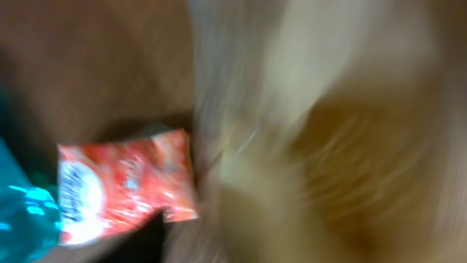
the small packet near [125, 180] forward separation from fingertips along the gripper's pointing direction: 4 cm
the small packet near [125, 180] sideways distance from gripper: 6 cm to the left
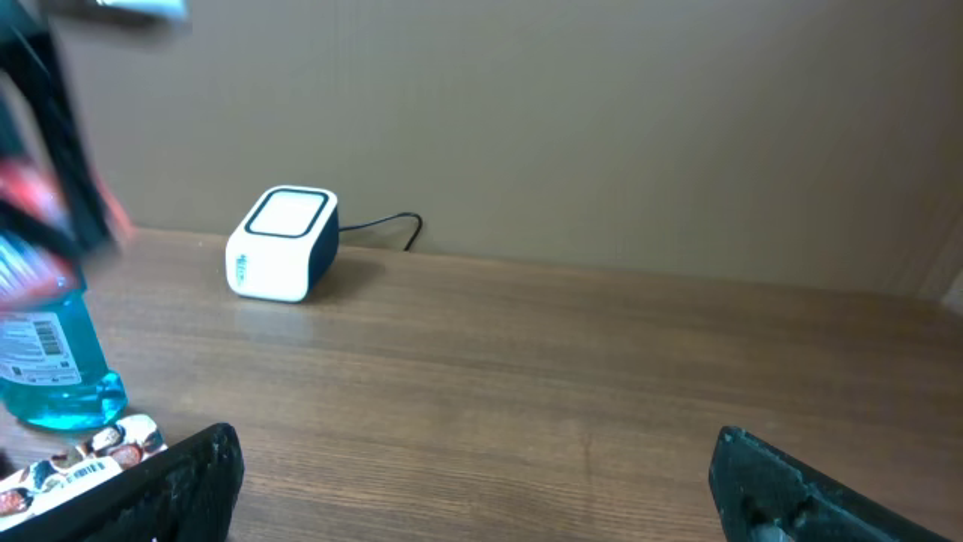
the white label near [38, 363] forward separation from fingertips along the gripper's pointing direction: 18 cm
the small packet near [45, 484] sideways distance from gripper: 24 cm to the left
